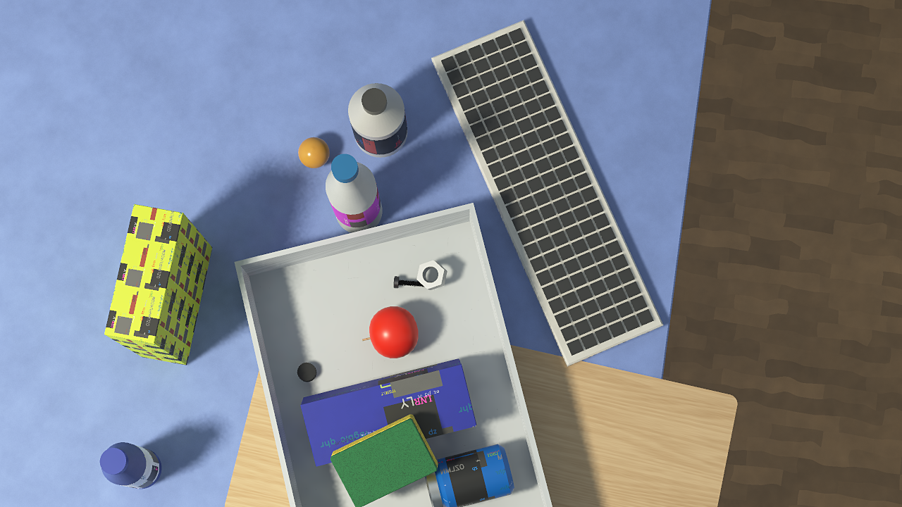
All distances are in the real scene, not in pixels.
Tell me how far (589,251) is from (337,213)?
1.056 ft

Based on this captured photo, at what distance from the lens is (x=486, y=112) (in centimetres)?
199.6

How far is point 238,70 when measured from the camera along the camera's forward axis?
2.03 m

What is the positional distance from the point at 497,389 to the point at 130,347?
449 millimetres

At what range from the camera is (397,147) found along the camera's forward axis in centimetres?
198.6

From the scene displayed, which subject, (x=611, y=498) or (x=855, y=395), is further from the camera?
(x=855, y=395)

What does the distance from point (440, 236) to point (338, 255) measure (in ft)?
0.43

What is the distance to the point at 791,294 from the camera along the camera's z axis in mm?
2877

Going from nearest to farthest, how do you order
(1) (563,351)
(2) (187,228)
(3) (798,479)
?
(2) (187,228)
(1) (563,351)
(3) (798,479)

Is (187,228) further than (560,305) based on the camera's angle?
No

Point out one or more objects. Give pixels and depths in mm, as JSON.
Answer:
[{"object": "box", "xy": [387, 405], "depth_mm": 1865}, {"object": "bolt", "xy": [406, 282], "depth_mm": 1959}]

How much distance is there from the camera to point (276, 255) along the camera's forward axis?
190.5 cm

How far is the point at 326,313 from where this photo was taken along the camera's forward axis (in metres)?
1.96

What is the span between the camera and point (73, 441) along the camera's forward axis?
1.94 meters

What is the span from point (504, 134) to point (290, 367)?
1.312 ft

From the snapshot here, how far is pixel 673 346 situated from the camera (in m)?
2.86

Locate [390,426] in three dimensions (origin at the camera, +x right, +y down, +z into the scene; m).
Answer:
(-0.072, 0.204, 1.843)

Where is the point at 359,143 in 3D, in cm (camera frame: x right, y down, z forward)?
(-11.5, -13.9, 197.5)
